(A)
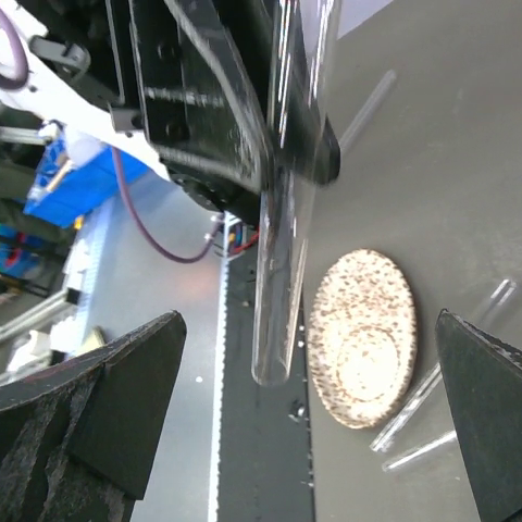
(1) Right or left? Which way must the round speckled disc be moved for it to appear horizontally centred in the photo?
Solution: Left.
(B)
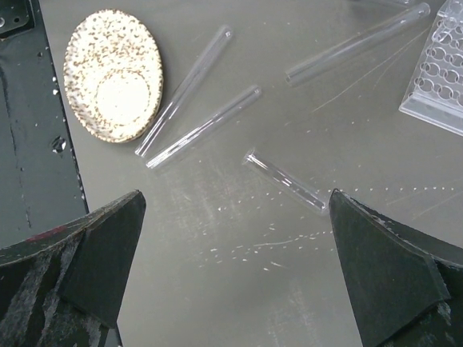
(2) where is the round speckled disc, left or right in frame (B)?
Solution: Left.
